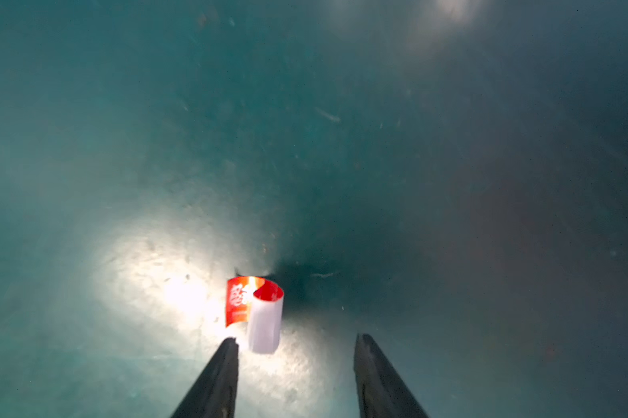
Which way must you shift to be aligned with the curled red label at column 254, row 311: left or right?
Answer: Should be left.
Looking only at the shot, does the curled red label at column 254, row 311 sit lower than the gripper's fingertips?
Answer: No.
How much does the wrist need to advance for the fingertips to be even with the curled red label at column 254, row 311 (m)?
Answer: Around 0.020 m to go.
